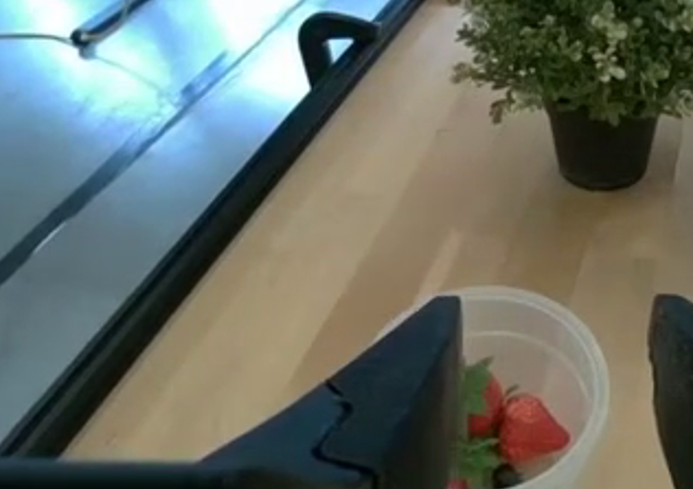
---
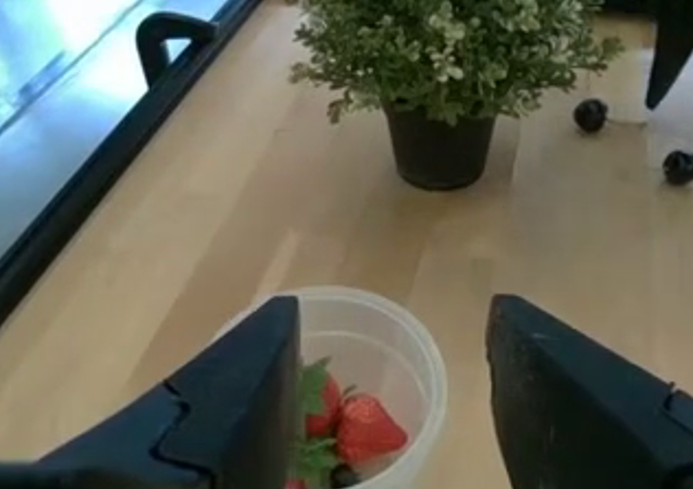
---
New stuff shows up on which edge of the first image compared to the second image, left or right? left
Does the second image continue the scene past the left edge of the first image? no
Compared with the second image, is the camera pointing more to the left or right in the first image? left
